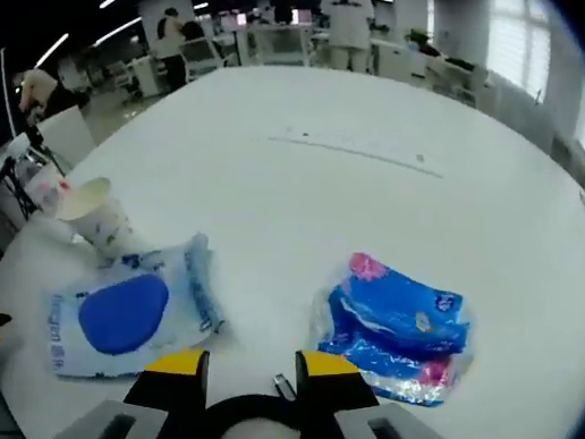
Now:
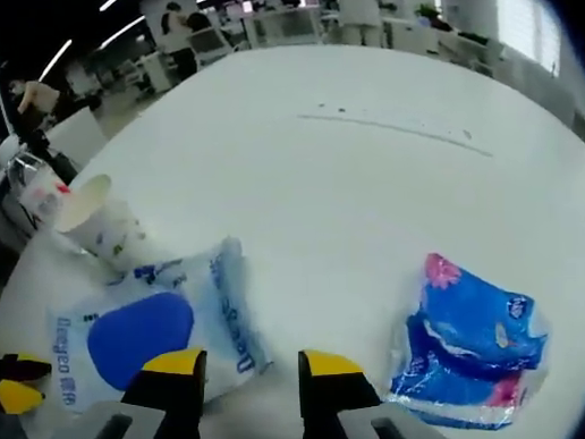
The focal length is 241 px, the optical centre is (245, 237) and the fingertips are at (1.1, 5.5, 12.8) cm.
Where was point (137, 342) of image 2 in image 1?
[121, 315]
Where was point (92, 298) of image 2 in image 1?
[84, 279]
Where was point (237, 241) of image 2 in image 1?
[205, 237]
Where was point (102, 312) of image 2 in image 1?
[92, 290]
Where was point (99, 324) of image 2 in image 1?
[89, 301]
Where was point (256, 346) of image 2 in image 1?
[214, 313]
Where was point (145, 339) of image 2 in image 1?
[128, 313]
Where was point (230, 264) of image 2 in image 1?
[199, 256]
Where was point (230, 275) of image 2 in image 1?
[199, 263]
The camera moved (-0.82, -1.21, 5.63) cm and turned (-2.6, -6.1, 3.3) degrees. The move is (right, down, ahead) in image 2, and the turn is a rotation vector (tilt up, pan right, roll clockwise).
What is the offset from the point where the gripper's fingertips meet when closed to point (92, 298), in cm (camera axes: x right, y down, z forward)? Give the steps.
In image 1: (84, 279)
Lens distortion: too large to triangulate
Depth by eye ≈ 20.9 cm
Right of the camera ≈ -16.1 cm
Down from the camera ≈ 6.4 cm
From the fingertips = (right, down, depth) − fingertips = (-16.1, 6.4, 20.9) − (1.1, 5.5, 12.8) = (-17.2, 0.9, 8.1) cm
Would closing now pinch that exact spot? no
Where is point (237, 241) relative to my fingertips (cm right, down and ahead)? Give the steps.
In image 1: (205, 237)
Lens distortion: small
With the camera's turn undone = (205, 237) rotated by (2.6, 6.1, -3.3) degrees = (231, 228)
Parallax in y = 228 − 241 = -13 px
Pixels from centre = 228 − 237 = -9 px
Depth = (focal length × move down − pixels from centre × move ahead) ÷ parallax = (241 × (-1.21) − (-9) × 5.63) ÷ (-13) = (-291.61 − (-50.67)) ÷ (-13) = -240.94 ÷ (-13) = 18.5 cm
Right of the camera = (x − centre x) × depth ÷ focal length = (237 − 245) × 18.5 ÷ 241 = -0.6 cm
Down from the camera = (y − centre y) × depth ÷ focal length = (241 − 237) × 18.5 ÷ 241 = 0.3 cm
From the fingertips = (right, down, depth) − fingertips = (-0.6, 0.3, 18.5) − (1.1, 5.5, 12.8) = (-1.7, -5.2, 5.7) cm
Would closing now pinch that exact spot? no
